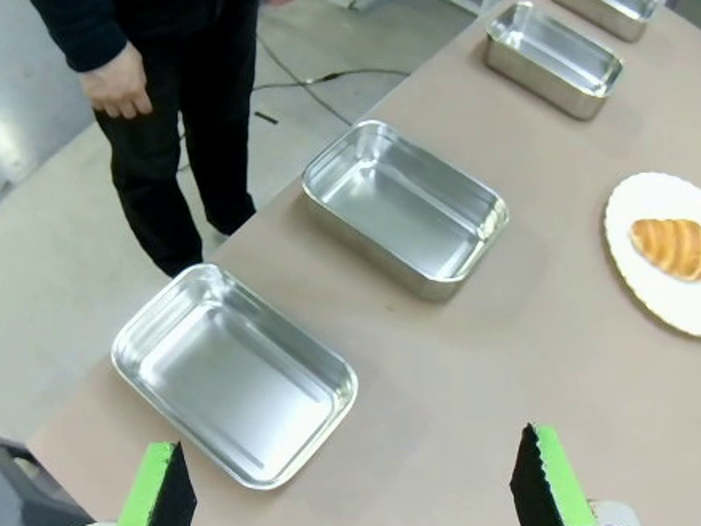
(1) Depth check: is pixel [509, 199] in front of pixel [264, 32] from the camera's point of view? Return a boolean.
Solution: True
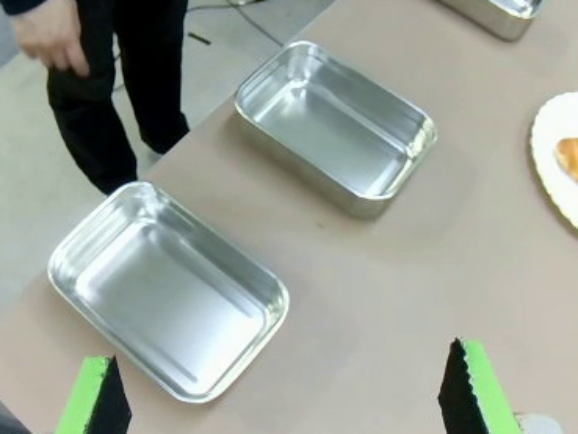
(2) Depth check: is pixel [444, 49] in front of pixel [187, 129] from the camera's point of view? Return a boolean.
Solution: True
